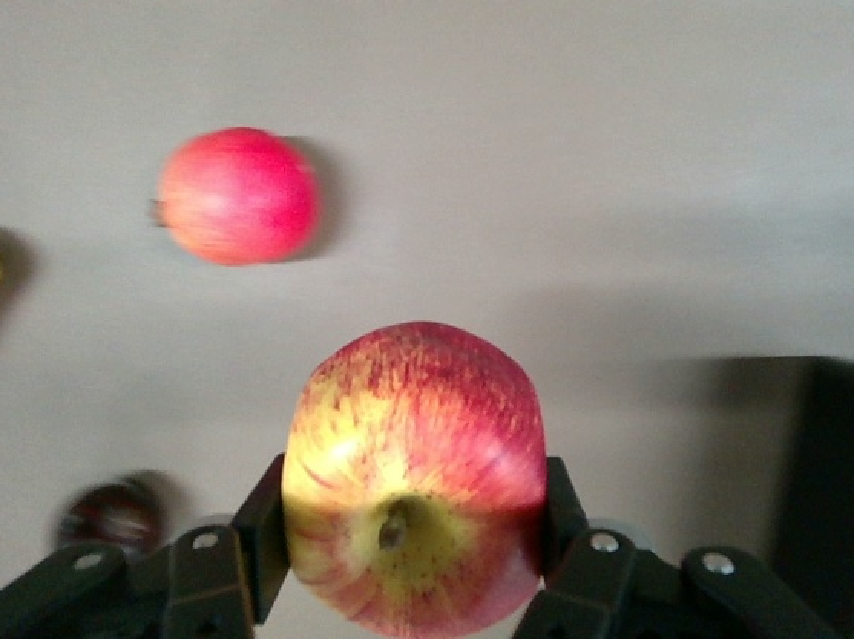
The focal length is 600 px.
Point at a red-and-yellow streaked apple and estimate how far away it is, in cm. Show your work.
Location: (414, 484)
Edge pixels: (282, 480), (545, 480)
Size in pixels = 545 - 282 = 263 px
Real size ~ 5.9 cm
Depth = focal length * real size / size in pixels = 600 * 5.9 / 263 = 13.5 cm
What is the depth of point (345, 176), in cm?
35.1
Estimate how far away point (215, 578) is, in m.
0.099
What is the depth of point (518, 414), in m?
0.137
